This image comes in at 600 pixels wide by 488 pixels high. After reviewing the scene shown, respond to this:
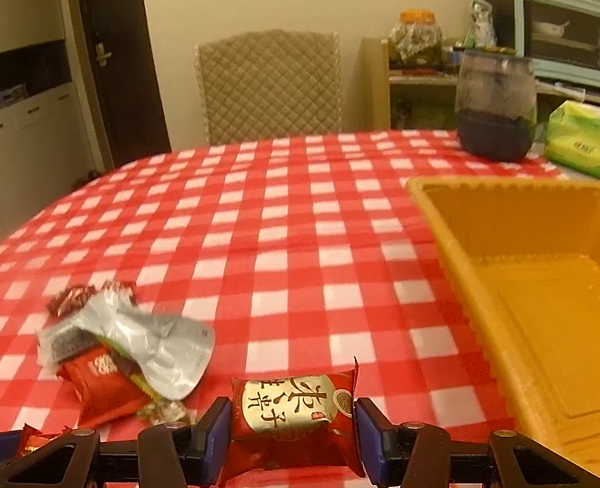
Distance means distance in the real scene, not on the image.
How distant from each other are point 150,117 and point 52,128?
0.78m

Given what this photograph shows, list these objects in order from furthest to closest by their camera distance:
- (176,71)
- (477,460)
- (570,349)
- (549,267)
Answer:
(176,71) > (549,267) > (570,349) > (477,460)

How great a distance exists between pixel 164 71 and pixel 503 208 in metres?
1.39

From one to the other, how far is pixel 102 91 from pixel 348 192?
10.305 feet

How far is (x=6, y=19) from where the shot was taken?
1.86 m

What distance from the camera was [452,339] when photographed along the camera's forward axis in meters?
0.26

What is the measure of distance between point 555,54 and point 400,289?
1.20 metres

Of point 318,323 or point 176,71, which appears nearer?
point 318,323

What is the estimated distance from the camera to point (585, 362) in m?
0.23

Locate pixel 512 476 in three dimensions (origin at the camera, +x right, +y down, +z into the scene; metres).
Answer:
(0.041, 0.042, 0.063)

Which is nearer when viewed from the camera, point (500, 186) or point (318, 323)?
point (318, 323)

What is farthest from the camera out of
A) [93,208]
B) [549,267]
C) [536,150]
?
[536,150]

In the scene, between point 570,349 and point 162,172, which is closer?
point 570,349

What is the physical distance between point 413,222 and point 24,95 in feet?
9.57

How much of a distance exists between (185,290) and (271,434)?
0.24 m

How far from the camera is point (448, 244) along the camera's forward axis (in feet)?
0.80

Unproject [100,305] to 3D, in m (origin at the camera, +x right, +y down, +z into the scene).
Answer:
(-0.144, 0.041, 0.275)

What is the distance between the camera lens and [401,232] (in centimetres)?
38.9

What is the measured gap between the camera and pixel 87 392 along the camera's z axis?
8.65 inches

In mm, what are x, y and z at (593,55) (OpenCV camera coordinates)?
(935, -651, 1006)

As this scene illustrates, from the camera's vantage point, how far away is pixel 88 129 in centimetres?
290.1

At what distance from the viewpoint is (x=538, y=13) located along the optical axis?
0.98m

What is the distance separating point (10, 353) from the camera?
0.942ft
